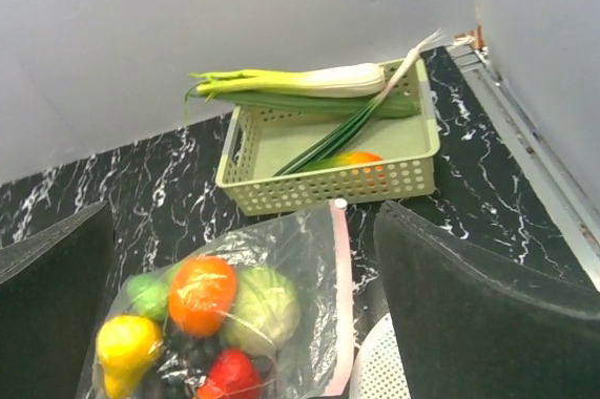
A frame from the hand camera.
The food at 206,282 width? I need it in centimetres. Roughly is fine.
7
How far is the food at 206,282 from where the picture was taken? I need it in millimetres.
478
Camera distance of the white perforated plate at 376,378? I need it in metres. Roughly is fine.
0.40
